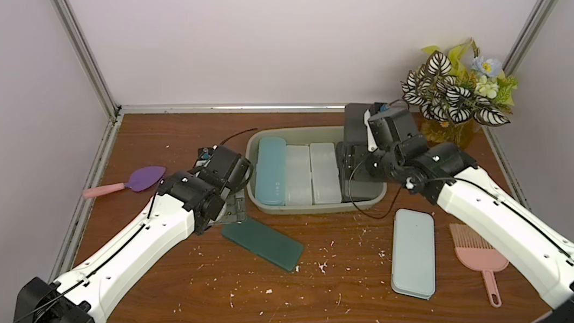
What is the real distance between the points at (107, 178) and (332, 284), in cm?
67.2
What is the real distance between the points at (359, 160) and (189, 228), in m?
0.346
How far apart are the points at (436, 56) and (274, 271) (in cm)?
64.3
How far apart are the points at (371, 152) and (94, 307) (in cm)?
49.0
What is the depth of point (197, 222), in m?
0.570
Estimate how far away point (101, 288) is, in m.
0.441
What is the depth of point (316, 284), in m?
0.885
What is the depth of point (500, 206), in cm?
49.4
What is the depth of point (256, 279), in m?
0.895
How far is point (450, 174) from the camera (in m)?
0.534
